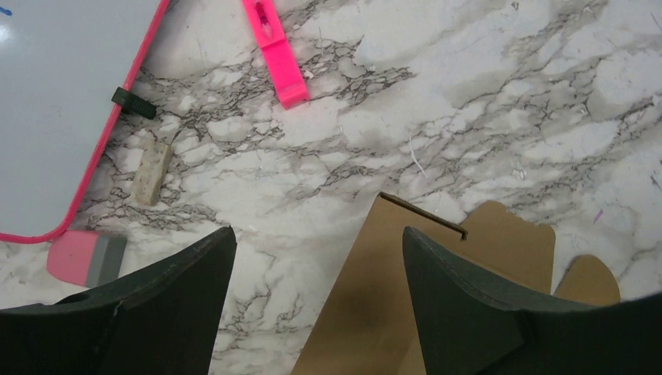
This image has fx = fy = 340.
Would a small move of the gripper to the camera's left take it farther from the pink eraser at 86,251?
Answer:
no
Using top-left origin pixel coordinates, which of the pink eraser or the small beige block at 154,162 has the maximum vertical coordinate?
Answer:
the pink eraser
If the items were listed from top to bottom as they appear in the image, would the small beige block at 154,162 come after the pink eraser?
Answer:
no
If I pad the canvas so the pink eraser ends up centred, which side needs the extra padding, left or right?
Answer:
left
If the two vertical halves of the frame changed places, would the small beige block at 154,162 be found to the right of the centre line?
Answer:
yes
